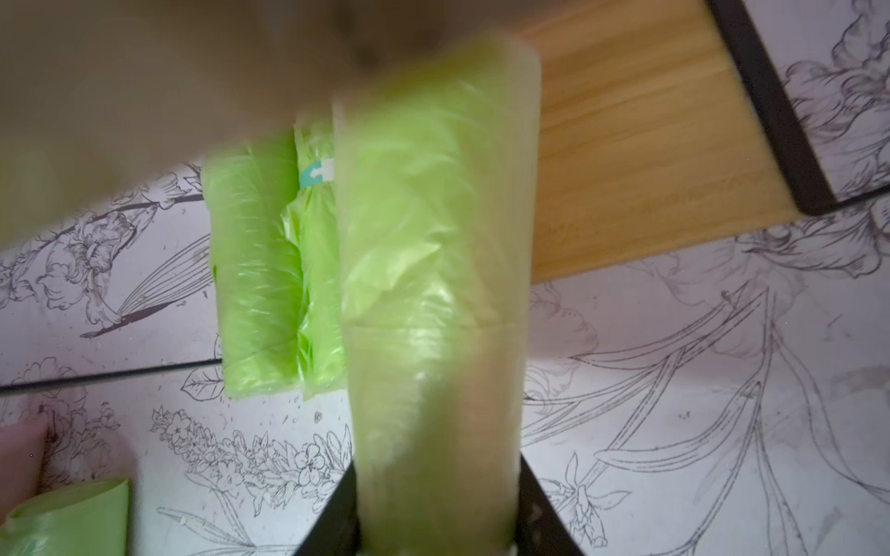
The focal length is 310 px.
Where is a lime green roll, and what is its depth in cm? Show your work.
Position in the image: (251, 176)
Opposite edges: (247, 143), (271, 392)
Apparent size = √((271 - 247)² + (392 - 143)²) = 250 px
Actual size ≈ 11.6 cm
Depth = focal length · actual size / apparent size = 310 · 11.6 / 250 = 14.4 cm
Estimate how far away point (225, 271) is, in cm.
14.8
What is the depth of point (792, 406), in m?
0.139
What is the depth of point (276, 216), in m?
0.152
